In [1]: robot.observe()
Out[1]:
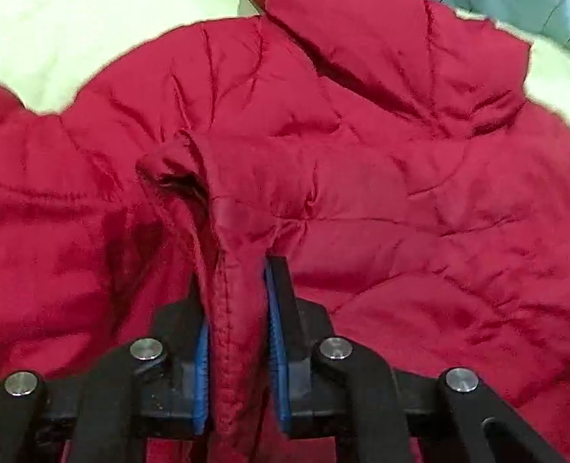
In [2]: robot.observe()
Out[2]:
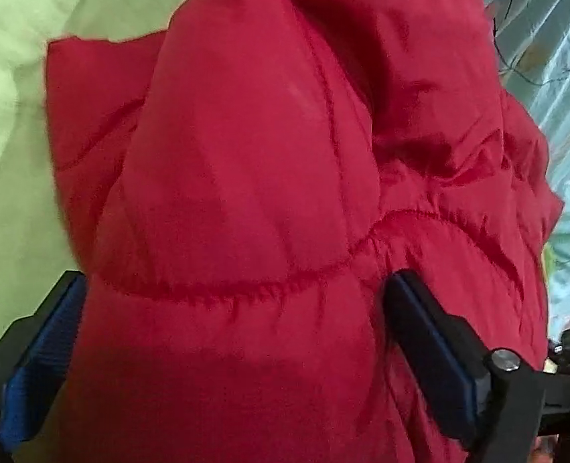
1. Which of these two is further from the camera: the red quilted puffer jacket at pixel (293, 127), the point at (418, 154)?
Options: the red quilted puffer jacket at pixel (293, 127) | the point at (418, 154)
the point at (418, 154)
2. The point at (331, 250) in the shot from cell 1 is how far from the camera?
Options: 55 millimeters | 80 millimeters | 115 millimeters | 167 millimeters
167 millimeters
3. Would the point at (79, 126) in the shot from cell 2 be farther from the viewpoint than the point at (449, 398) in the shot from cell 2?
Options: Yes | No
Yes
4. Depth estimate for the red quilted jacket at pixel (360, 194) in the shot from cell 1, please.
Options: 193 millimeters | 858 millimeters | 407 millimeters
193 millimeters
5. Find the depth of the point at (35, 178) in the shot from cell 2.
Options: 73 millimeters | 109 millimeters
109 millimeters
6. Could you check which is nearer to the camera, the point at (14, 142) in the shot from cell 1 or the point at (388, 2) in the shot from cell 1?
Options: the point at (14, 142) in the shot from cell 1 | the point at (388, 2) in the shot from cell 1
the point at (14, 142) in the shot from cell 1
